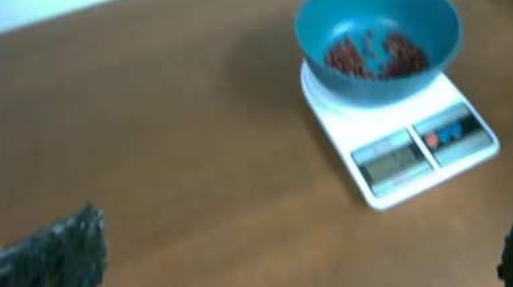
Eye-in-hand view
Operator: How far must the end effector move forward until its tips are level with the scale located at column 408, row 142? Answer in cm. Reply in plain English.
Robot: Along the tool axis, the scale located at column 408, row 142 sits beyond the tool tip by 30.3 cm.
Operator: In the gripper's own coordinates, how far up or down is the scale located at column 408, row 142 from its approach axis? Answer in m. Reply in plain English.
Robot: The TCP, moving up or down in the gripper's frame to center on the scale located at column 408, row 142, needs to go 0.172 m down.
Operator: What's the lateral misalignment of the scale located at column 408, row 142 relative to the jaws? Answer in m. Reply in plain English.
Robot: The left/right gap between the gripper fingers and the scale located at column 408, row 142 measures 0.101 m to the right.
